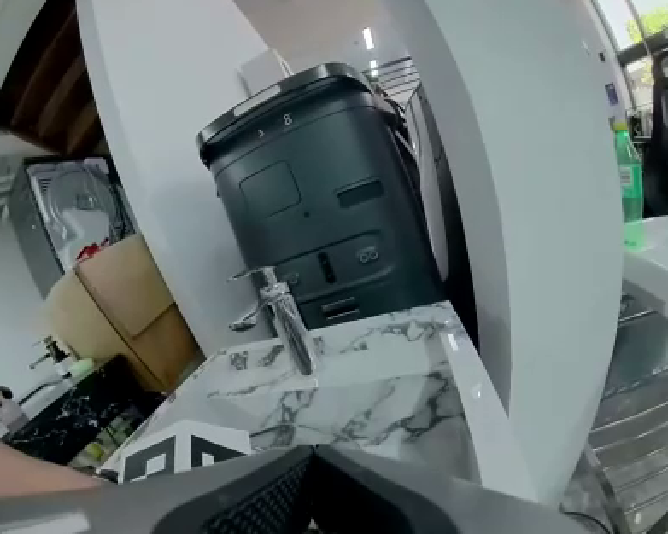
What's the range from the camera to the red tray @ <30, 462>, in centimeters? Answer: no red tray in view
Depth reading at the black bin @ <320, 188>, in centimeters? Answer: 66.1
